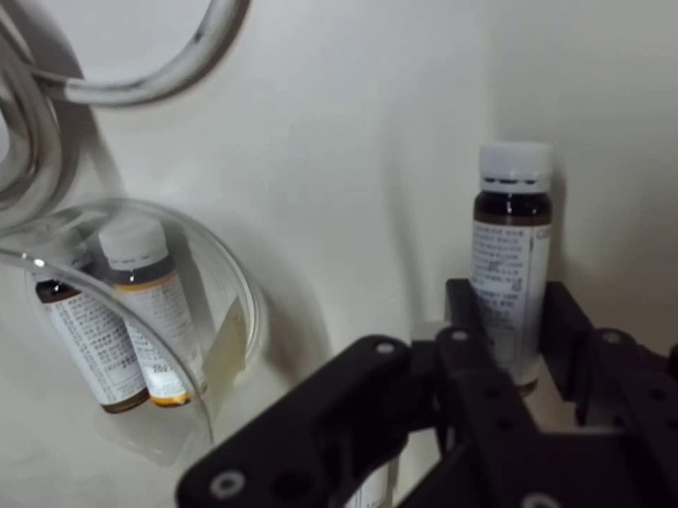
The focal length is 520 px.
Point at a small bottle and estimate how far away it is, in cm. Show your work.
Position in the image: (513, 207)
Endpoints: (472, 265), (546, 269)
Apparent size = √((546 - 472)² + (269 - 265)²) = 74 px
Physical size ≈ 2.2 cm
Distance from the camera = focal length × physical size / apparent size = 520 × 2.2 / 74 = 15.5 cm
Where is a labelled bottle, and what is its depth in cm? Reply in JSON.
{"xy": [90, 327], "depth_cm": 20.5}
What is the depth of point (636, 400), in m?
0.096
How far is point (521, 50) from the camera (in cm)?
18.0
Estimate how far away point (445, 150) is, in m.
0.195
